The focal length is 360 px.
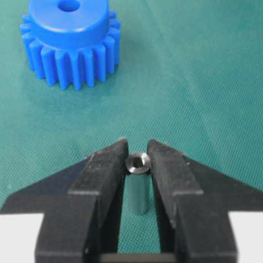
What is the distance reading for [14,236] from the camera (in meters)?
0.076

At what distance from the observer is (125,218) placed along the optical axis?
19.2 centimetres

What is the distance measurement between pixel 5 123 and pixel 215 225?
17.6 cm

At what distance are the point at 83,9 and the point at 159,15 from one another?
0.307ft

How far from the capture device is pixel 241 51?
27.4cm

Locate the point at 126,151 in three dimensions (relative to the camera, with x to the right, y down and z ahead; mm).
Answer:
(-2, 8, 144)

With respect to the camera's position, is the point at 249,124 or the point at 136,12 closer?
the point at 249,124

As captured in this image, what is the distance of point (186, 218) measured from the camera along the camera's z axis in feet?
0.261

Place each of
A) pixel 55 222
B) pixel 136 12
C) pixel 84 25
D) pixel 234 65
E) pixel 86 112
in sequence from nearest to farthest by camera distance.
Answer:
1. pixel 55 222
2. pixel 84 25
3. pixel 86 112
4. pixel 234 65
5. pixel 136 12

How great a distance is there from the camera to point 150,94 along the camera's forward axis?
0.799 ft

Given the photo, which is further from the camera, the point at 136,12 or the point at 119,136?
the point at 136,12

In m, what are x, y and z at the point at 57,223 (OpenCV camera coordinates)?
(-0.016, 0.020, 0.078)

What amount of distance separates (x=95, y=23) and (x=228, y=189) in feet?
0.495

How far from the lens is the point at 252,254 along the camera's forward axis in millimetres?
76

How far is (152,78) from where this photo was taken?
0.252m

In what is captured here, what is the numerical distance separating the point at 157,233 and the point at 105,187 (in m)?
0.100

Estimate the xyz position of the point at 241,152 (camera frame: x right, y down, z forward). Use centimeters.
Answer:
(6.9, 1.4, 22.1)

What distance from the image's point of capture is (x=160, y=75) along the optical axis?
254 mm

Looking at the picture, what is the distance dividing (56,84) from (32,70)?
2.1cm

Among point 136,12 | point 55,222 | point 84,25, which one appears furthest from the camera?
point 136,12

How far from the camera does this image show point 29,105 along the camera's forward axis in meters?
0.231

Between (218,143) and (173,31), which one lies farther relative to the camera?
(173,31)

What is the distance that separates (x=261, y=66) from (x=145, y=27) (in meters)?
0.095
